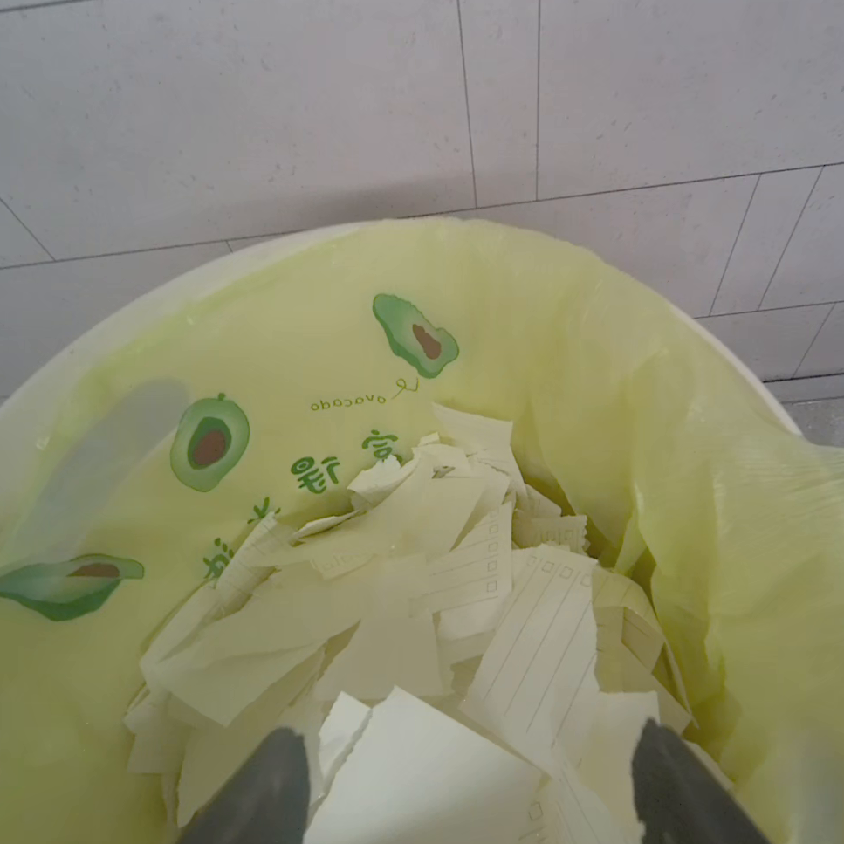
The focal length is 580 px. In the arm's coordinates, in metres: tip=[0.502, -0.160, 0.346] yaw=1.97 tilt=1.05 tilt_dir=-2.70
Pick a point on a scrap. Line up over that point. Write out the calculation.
Scrap: at (430, 780)
Where the gripper would land: (497, 779)
Offset right in the image ~ -0.021 m
Offset up in the image ~ 0.000 m
Image right, in the arm's axes = (cos(yaw), sin(yaw)) = (cos(1.97), sin(1.97)) = (-0.389, 0.921)
Image up, in the arm's axes = (-sin(yaw), cos(yaw)) = (-0.921, -0.389)
Move = offset right * image right + offset up * image up = -0.021 * (-0.389, 0.921) + 0.000 * (-0.921, -0.389) = (0.008, -0.019) m
Goal = tip + move = (0.502, -0.160) + (0.008, -0.019) = (0.510, -0.179) m
Length of the move = sqrt(0.008**2 + (-0.019)**2) = 0.021 m
Lined up to begin with (within 0.02 m)? 0.021 >= 0.02, so no
